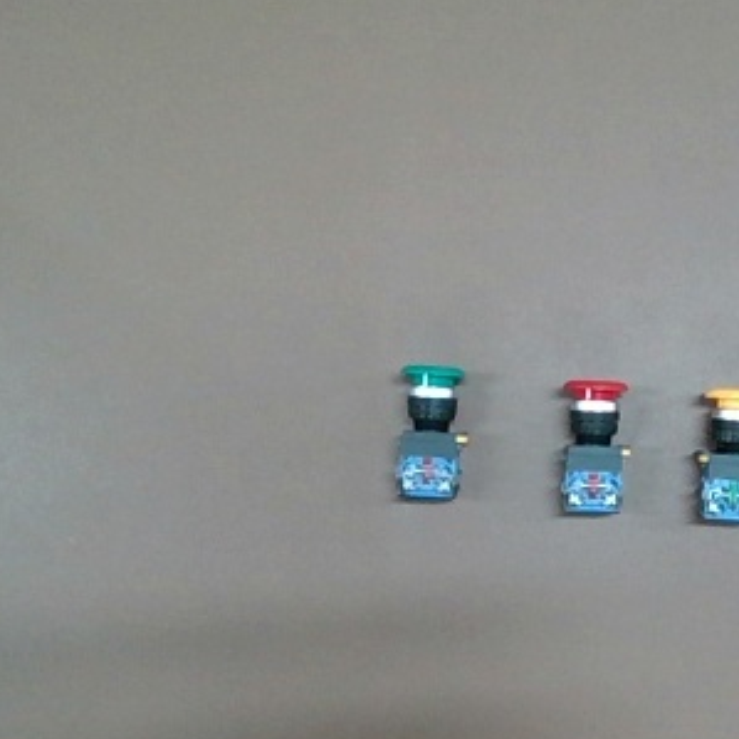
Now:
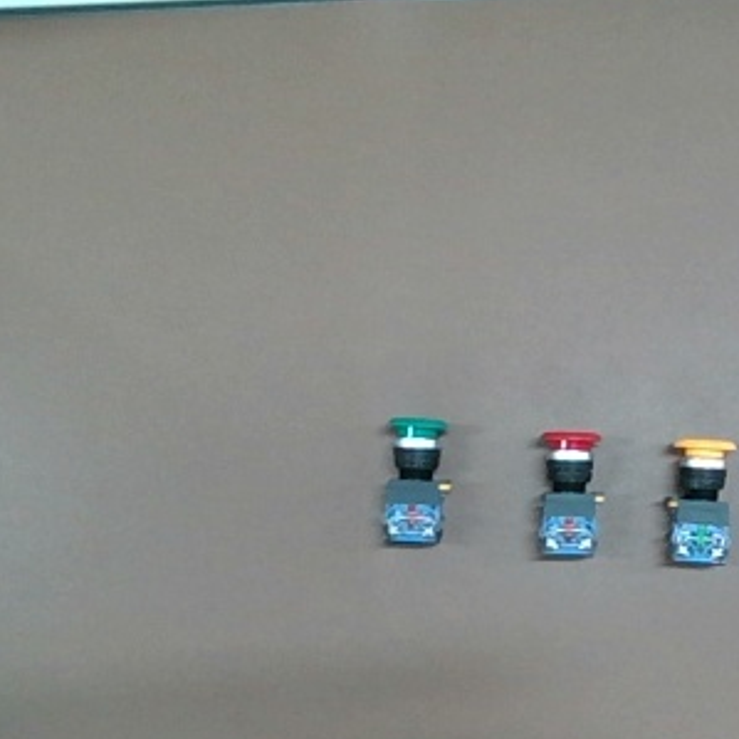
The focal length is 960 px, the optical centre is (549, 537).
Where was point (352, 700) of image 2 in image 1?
[365, 662]
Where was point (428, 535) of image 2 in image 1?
[444, 489]
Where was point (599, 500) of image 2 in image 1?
[625, 454]
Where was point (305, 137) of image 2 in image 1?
[312, 61]
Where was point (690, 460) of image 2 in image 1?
[723, 412]
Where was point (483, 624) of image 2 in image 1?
[501, 583]
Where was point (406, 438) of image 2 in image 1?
[421, 387]
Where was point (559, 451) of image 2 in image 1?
[583, 401]
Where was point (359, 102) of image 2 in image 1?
[370, 23]
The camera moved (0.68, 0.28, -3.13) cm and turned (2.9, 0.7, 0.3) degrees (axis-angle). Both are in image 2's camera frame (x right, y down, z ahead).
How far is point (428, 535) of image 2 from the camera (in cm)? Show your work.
Match in image 1: (444, 489)
Lens distortion: small
Corrected for the turn = (444, 489) rotated by (-2.9, -0.7, -0.3) degrees = (432, 538)
Shift in x = 432 - 428 = 4 px, too small to triangulate
Depth by eye ≈ 59.0 cm
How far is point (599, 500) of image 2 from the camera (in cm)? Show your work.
Match in image 1: (625, 454)
Lens distortion: small
Corrected for the turn = (625, 454) rotated by (-2.9, -0.7, -0.3) degrees = (613, 502)
Shift in x = 613 - 599 = 14 px
Pixels from centre = 613 - 549 = 64 px
Depth = (focal length × move right - pixels from centre × move ahead) / shift = (960 × 0.68 - 64 × (-3.13)) / 14 = (652.8 - (-200.32)) / 14 = 853.12 / 14 = 60.9 cm
